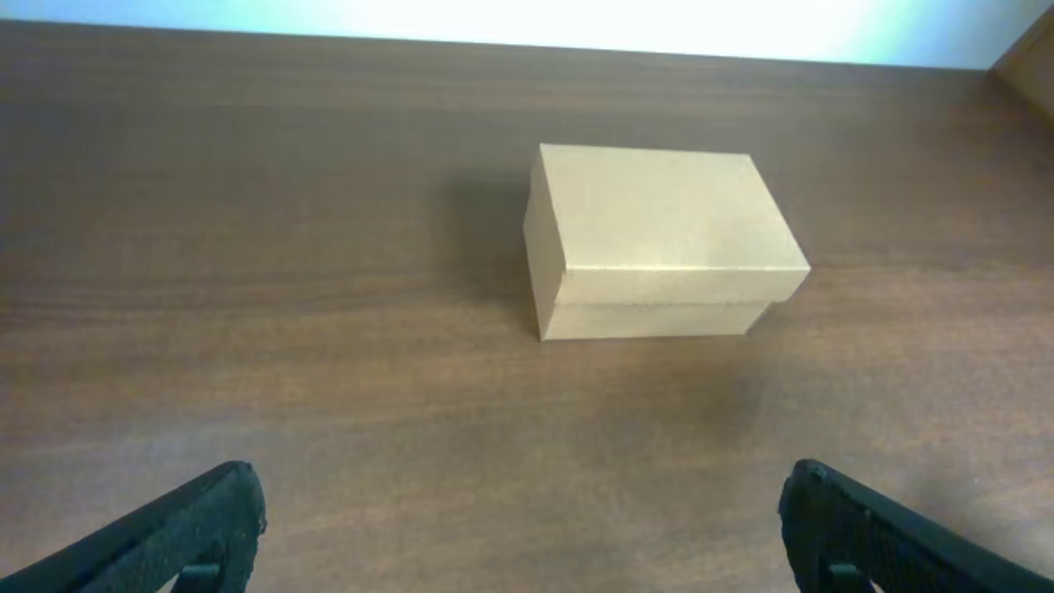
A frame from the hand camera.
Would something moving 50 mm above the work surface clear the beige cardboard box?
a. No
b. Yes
a
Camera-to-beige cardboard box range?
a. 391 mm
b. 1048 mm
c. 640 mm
a
